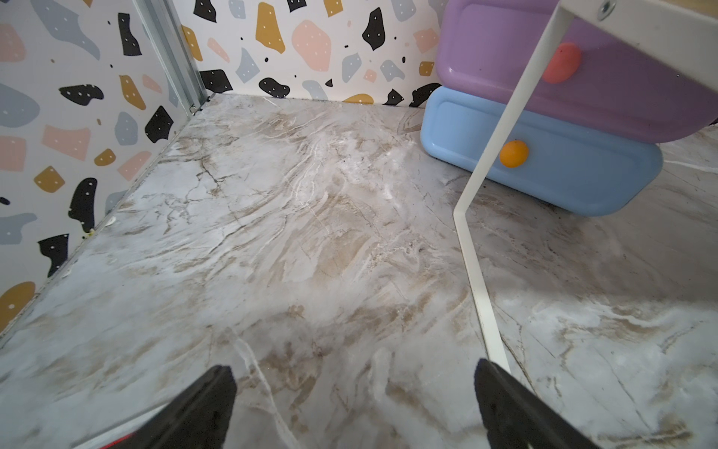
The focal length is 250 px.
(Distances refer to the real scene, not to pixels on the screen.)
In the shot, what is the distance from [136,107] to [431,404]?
460 mm

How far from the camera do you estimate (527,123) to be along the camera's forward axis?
0.226m

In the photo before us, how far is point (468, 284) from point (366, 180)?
145mm

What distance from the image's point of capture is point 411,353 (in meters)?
0.173

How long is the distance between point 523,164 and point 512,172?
12 mm

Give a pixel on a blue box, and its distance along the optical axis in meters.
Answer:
[563, 171], 0.231 meters

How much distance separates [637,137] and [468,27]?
0.151 metres

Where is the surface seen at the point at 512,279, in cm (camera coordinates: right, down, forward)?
(13.2, 3.6, 21.0)

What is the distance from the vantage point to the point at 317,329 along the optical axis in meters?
0.181

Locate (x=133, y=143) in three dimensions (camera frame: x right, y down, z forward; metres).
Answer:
(-0.294, -0.113, 0.335)

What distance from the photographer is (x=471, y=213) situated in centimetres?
25.6

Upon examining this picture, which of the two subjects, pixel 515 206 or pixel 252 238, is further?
pixel 515 206

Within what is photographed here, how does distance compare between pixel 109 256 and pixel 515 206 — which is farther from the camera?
pixel 515 206

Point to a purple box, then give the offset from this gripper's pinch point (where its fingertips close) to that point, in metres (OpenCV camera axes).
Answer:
(505, 47), offset (0.122, -0.192, 0.108)

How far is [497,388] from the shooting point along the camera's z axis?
0.081 m

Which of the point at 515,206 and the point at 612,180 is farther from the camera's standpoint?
the point at 515,206

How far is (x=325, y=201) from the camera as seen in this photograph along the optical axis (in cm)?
26.1

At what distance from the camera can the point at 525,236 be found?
0.786ft

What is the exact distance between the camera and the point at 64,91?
0.842 feet
